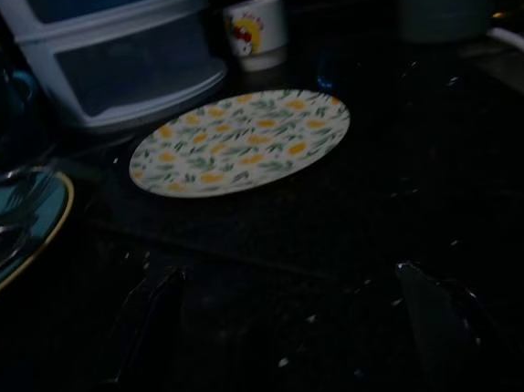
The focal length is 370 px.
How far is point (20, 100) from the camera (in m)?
0.416
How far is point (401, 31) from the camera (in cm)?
48.7
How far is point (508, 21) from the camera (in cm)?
49.1
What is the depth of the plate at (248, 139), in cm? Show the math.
Physical size ~ 19.8 cm
Edges: (131, 175), (348, 110)
Apparent size = sqrt((348 - 131)**2 + (175 - 110)**2) = 227 px
Distance from the camera = focal length * physical size / apparent size = 370 * 19.8 / 227 = 32.3 cm
